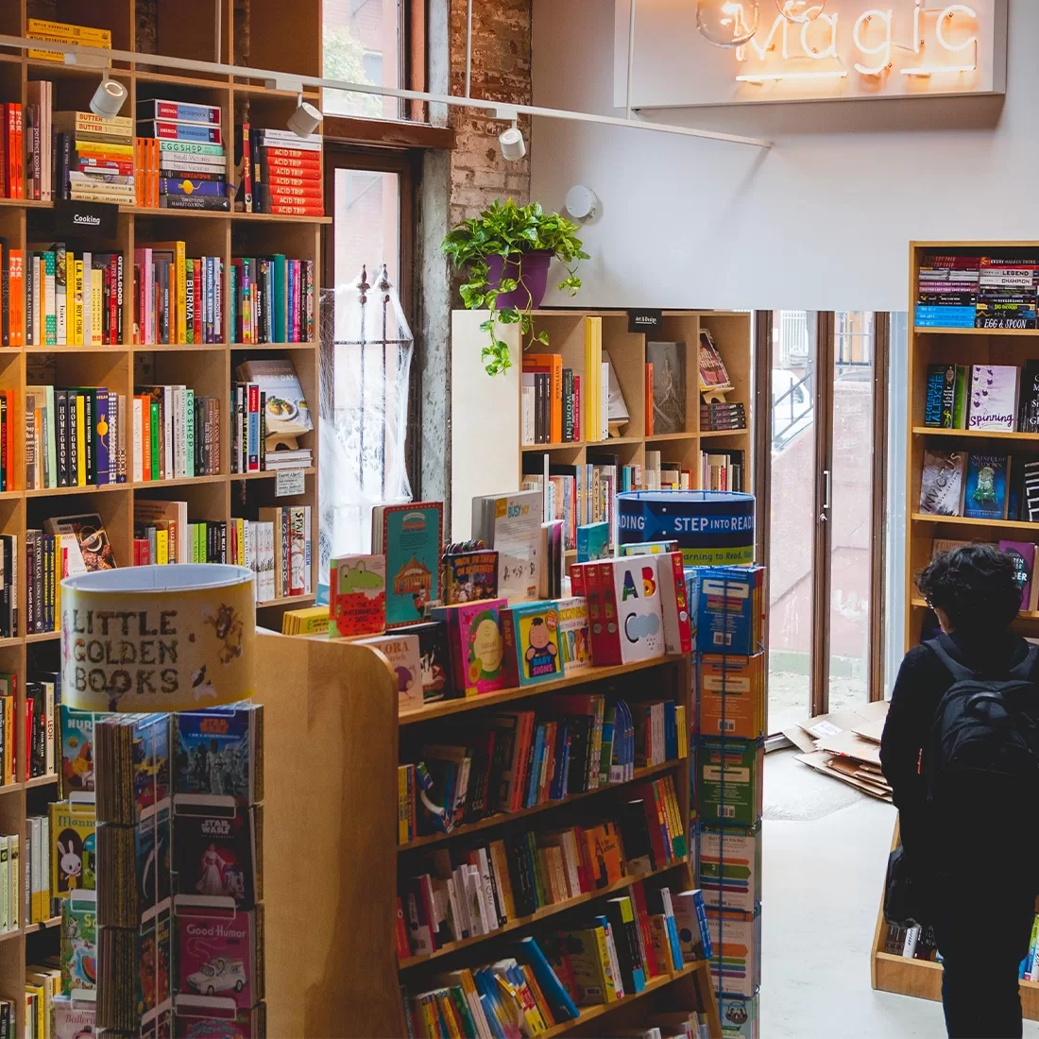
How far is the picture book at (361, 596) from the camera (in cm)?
386.3
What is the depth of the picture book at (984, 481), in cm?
593.0
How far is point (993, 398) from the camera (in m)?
5.87
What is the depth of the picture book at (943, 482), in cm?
602.0
